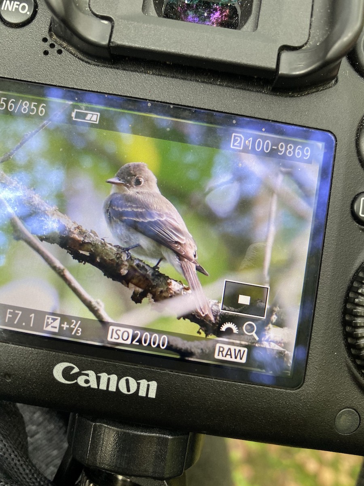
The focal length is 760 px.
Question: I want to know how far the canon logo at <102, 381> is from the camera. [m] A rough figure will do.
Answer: approximately 0.13 m

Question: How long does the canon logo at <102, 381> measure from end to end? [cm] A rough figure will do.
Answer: approximately 2 cm

